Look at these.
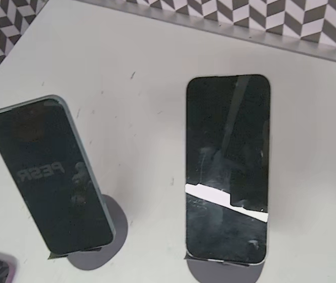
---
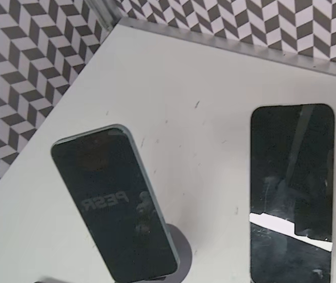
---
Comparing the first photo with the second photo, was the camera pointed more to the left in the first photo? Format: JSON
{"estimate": "no"}
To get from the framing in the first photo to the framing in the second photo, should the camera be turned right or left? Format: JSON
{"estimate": "left"}
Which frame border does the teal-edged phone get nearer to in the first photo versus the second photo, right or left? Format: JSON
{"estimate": "left"}
